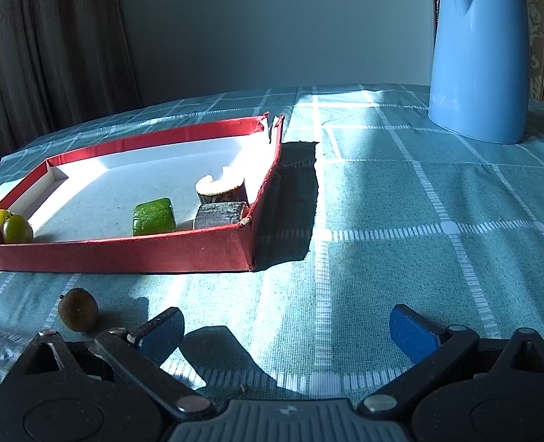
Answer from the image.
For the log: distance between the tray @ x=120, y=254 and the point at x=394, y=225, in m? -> around 0.18 m
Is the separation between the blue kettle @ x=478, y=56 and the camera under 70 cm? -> yes
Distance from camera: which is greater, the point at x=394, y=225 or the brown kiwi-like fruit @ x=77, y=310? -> the point at x=394, y=225
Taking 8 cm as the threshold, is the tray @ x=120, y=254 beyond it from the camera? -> yes
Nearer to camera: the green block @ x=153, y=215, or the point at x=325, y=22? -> the green block @ x=153, y=215
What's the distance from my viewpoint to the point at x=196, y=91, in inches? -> around 47 in
